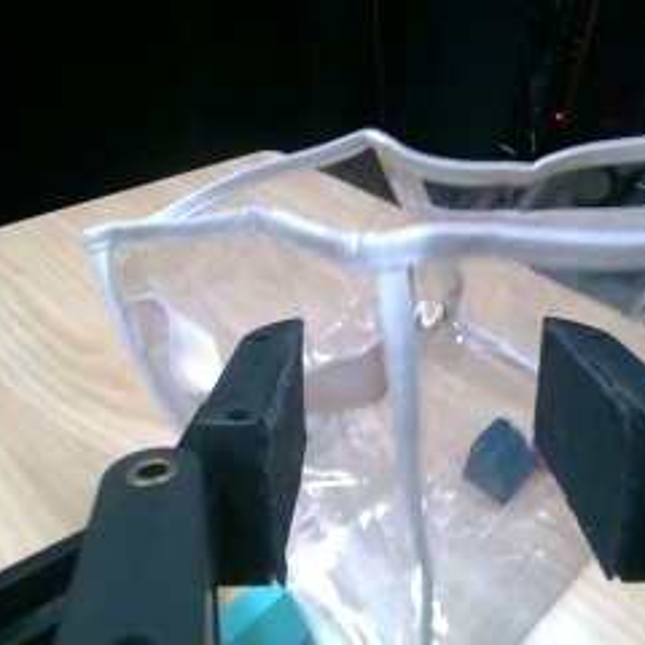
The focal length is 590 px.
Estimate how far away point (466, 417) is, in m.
0.388
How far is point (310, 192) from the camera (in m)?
0.639
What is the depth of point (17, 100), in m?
1.173
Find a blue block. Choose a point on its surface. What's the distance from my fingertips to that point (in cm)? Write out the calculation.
Where the fingertips would meet: pixel (419, 357), depth: about 11.2 cm
Blue block: pixel (501, 463), depth: about 33.7 cm
Ahead = object depth - fingertip depth = 33.7 - 11.2 = 22.5 cm
Right of the fingertips: about 6.5 cm
Down from the fingertips: about 7.5 cm
Straight-line distance = sqrt(ahead^2 + right^2 + down^2) = sqrt(22.5^2 + 6.5^2 + 7.5^2) = 24.6 cm
